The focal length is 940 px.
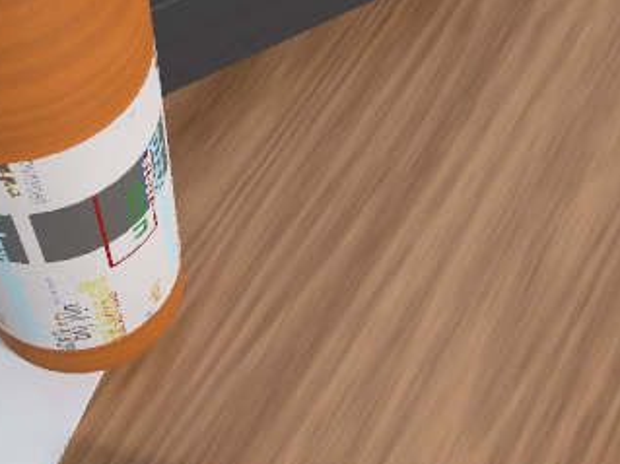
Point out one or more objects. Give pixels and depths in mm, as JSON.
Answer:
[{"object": "bottle", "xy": [22, 90], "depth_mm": 165}]

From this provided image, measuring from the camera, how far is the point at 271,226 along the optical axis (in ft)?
0.950

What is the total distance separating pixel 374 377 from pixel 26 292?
10.0cm

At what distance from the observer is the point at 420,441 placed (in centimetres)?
25.3

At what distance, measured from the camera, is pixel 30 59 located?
0.163m

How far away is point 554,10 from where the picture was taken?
0.345 meters

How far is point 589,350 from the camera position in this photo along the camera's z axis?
0.890ft

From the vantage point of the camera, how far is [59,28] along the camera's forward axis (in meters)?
0.164

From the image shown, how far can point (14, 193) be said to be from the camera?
18.5 centimetres

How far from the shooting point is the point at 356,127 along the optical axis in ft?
1.026

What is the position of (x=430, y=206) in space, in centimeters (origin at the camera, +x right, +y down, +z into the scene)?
(3.6, -0.7, 29.6)

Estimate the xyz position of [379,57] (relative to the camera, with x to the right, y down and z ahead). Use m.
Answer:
(0.023, -0.059, 0.330)
